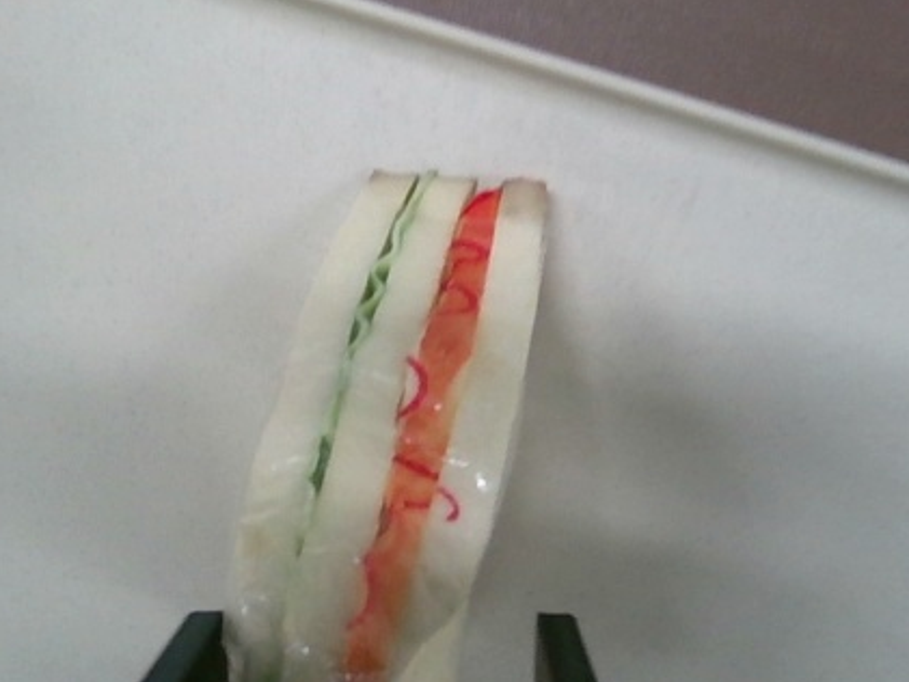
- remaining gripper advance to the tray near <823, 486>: 6.1 centimetres
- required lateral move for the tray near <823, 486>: right
